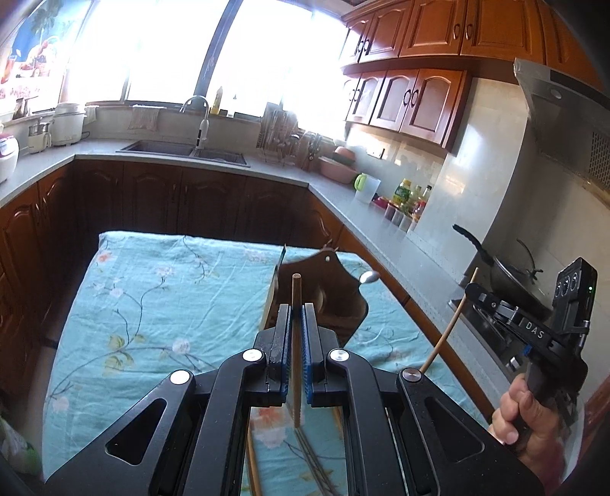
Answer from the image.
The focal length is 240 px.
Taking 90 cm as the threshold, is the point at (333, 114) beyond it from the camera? Yes.
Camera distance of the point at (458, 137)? 74.7 cm from the camera.
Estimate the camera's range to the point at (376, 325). 50.8 cm, roughly.
